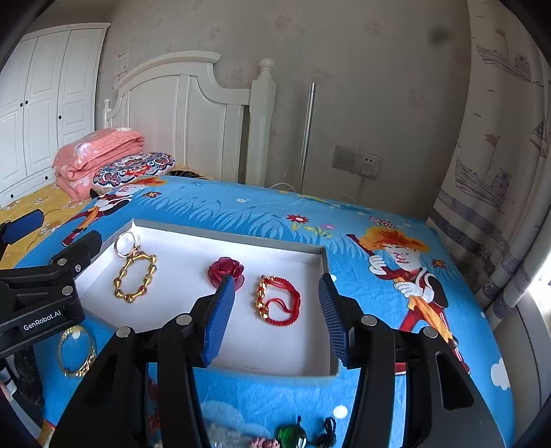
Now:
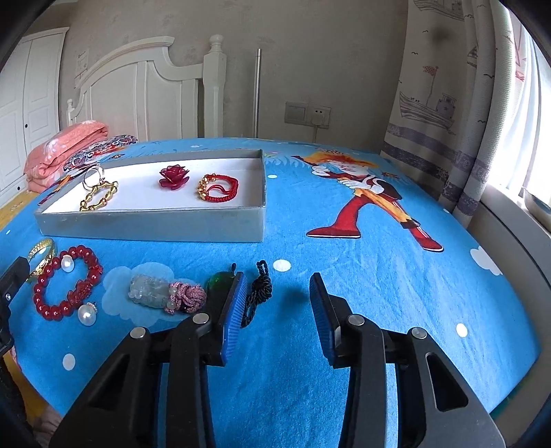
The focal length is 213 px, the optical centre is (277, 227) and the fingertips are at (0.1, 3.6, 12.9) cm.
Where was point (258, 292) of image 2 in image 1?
[325, 445]
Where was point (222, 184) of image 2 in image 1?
[283, 298]
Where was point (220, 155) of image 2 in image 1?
[278, 245]
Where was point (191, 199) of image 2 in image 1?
[248, 313]
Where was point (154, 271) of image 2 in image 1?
[222, 412]
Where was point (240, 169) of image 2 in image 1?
[298, 263]
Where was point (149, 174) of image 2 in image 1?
[194, 251]
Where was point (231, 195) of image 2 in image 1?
[293, 317]
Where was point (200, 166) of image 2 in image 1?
[254, 252]
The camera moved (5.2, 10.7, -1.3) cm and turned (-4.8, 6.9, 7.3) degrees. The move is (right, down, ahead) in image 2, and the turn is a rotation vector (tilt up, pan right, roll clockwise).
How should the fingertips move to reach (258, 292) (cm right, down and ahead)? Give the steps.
Same point in image 1: (325, 445)
Lens distortion: too large to triangulate
Estimated depth ≈ 12.2 cm
Right of the camera = (x − centre x) × depth ÷ focal length = (258 − 277) × 12.2 ÷ 213 = -1.1 cm
Down from the camera = (y − centre y) × depth ÷ focal length = (292 − 227) × 12.2 ÷ 213 = 3.7 cm
Offset = (right, down, depth) − fingertips = (-1.1, 3.7, 12.2) − (0.1, 3.6, 12.9) = (-1.2, 0.1, -0.7) cm
Between the fingers? yes
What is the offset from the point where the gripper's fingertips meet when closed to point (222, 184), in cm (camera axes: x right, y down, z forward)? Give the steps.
Same point in image 1: (283, 298)
Lens distortion: small
Corrected for the turn = (283, 298) rotated by (4.8, -6.9, -7.3) degrees = (265, 279)
Disparity in y = 279 − 184 = 95 px
Pixels from centre = 279 − 227 = 52 px
Depth = (focal length × move down − pixels from centre × move ahead) ÷ disparity = (213 × 10.7 − 52 × (-1.3)) ÷ 95 = (2279.1 − (-67.6)) ÷ 95 = 2346.7 ÷ 95 = 24.7 cm
Right of the camera ≈ -6.6 cm
Down from the camera ≈ -5.2 cm
Offset = (right, down, depth) − fingertips = (-6.6, -5.2, 24.7) − (0.1, 3.6, 12.9) = (-6.7, -8.8, 11.8) cm
Between the fingers? no
